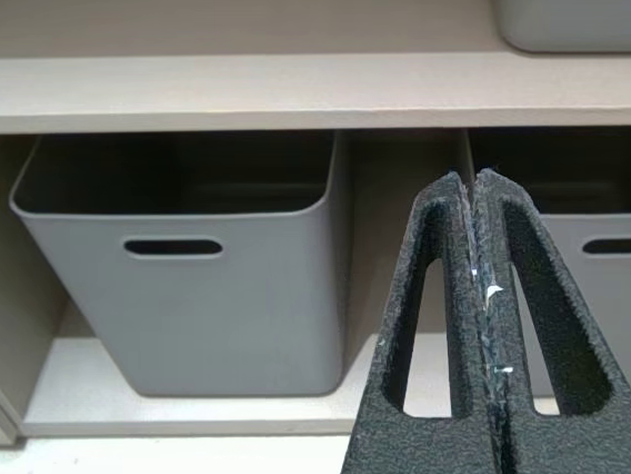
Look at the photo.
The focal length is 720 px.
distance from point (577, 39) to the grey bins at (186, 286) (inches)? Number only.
15.0

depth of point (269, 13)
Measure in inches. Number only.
22.1

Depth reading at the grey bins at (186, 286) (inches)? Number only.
25.3

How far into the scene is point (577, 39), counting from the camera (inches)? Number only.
18.8

